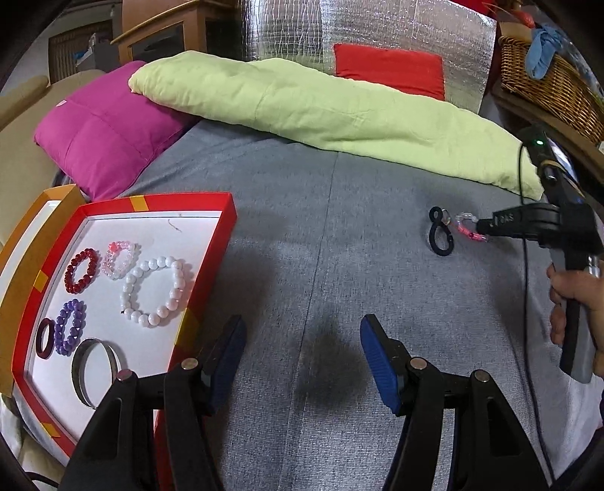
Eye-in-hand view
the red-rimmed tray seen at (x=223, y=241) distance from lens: 0.185 meters
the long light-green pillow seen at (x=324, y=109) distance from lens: 0.283 meters
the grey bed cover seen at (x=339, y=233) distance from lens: 0.214 meters
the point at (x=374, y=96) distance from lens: 0.294 meters
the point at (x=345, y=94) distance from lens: 0.286 meters
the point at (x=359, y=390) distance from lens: 0.126 meters
